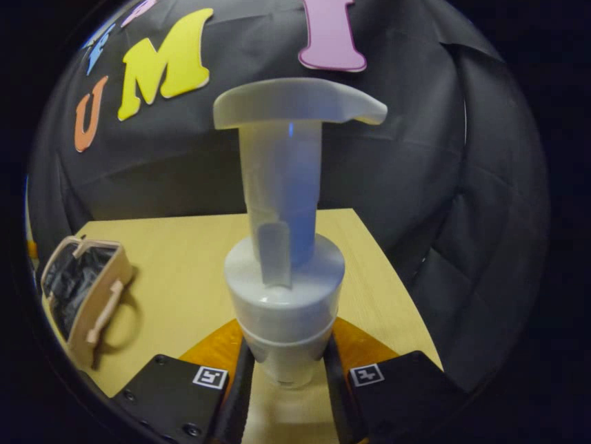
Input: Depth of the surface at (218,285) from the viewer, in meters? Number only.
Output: 0.324
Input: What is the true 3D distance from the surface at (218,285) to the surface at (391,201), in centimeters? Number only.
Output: 47.8
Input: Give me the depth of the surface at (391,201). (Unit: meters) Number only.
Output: 0.542
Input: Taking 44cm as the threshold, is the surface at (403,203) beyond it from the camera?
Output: yes
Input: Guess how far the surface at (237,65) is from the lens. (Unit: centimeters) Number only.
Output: 35.0
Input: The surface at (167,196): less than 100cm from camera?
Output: yes
